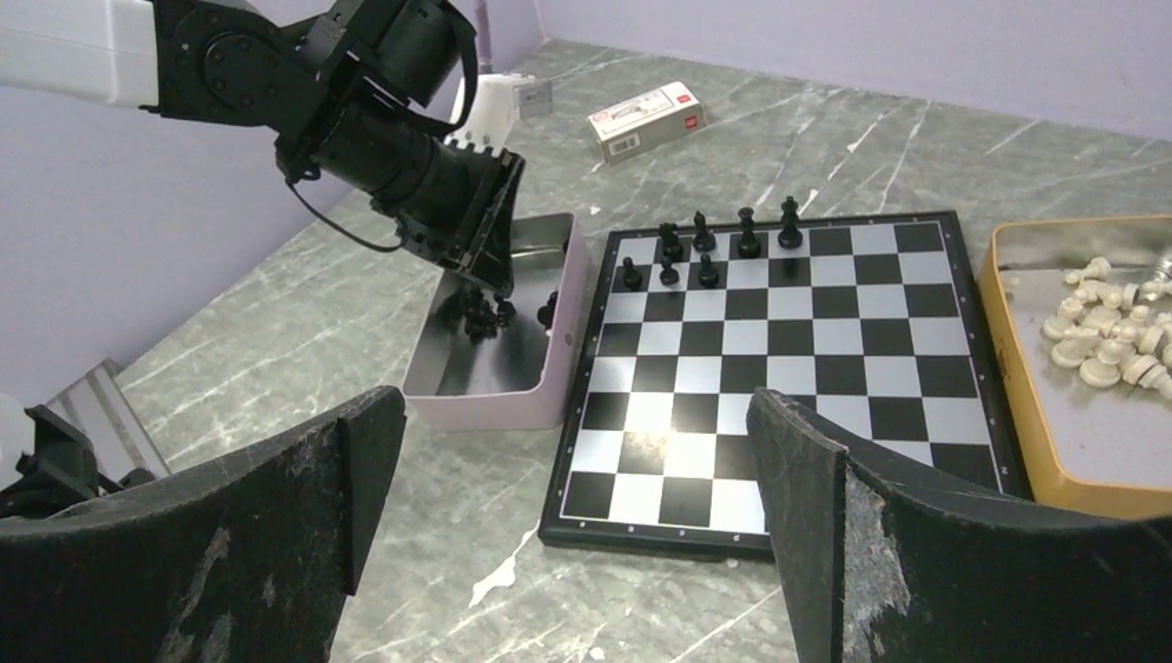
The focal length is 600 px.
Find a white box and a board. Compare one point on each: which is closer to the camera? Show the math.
White box: at (653, 118), depth ≈ 62.0 cm
Board: at (836, 321), depth ≈ 42.7 cm
Depths: 42.7 < 62.0
Closer to the camera: board
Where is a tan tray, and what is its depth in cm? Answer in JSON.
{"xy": [1092, 431], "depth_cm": 35.1}
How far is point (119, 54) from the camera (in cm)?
27.0
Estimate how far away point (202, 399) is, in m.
0.572
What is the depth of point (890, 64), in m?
0.588
